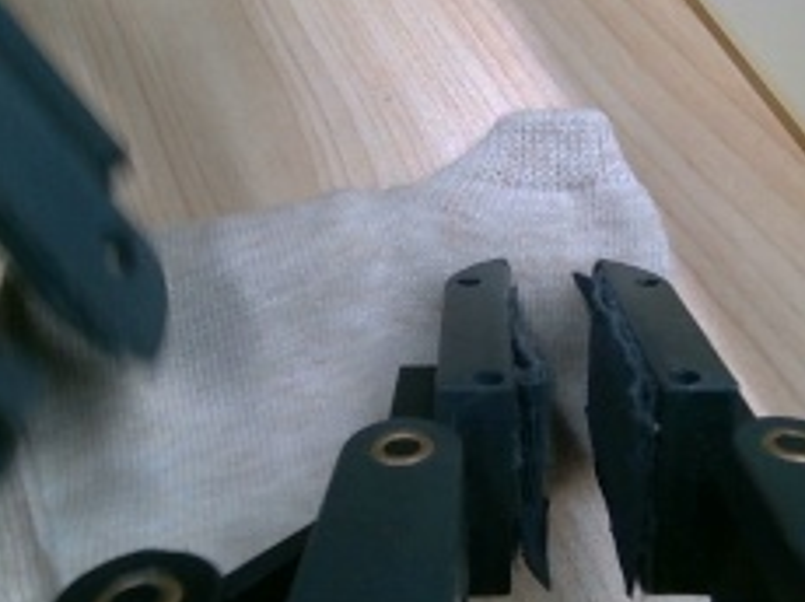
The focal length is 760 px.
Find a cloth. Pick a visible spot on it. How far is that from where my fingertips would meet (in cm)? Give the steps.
Where the fingertips would meet: pixel (545, 317), depth ≈ 11.2 cm
Cloth: pixel (183, 446), depth ≈ 11.0 cm
Forward = object depth - fingertip depth = 11.0 - 11.2 = -0.2 cm
Right of the fingertips ≈ -5.2 cm
Down from the fingertips ≈ 1.9 cm
Distance = √(forward² + right² + down²) = √((-0.2)² + (-5.2)² + 1.9²) = 5.5 cm
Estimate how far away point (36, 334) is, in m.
0.114
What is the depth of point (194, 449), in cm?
10.8
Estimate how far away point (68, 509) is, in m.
0.107
